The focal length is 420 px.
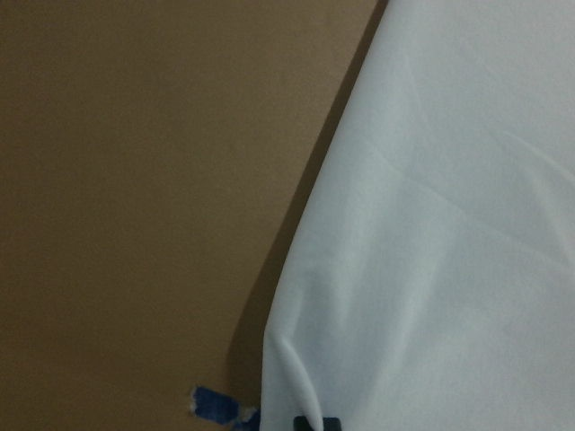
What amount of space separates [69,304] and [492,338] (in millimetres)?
193

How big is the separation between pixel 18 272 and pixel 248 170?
89mm

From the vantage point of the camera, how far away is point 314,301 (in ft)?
0.56

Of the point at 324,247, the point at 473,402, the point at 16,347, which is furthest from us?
the point at 473,402

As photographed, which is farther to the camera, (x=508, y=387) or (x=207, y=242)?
(x=508, y=387)

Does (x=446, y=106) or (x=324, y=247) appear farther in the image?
(x=446, y=106)

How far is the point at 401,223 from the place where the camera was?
197mm

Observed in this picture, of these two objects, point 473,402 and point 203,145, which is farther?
point 473,402

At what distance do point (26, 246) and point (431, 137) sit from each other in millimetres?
181

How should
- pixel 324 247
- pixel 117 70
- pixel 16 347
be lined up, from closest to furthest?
pixel 16 347 < pixel 117 70 < pixel 324 247

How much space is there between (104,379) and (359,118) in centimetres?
14.9

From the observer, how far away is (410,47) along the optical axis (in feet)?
0.69

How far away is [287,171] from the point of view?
17.8 cm

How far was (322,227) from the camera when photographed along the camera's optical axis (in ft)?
0.59

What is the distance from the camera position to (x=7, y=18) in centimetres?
14.4

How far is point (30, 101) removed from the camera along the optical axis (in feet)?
0.47

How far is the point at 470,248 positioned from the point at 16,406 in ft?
0.66

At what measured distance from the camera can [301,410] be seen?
0.16 meters

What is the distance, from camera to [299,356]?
0.16 meters

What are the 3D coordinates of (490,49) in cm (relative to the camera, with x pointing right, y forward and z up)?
(11.3, 23.3, 9.4)

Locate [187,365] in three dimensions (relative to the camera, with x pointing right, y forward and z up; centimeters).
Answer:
(-3.7, 15.5, -5.4)

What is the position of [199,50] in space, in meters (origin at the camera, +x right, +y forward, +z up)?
(-0.036, 0.169, 0.068)
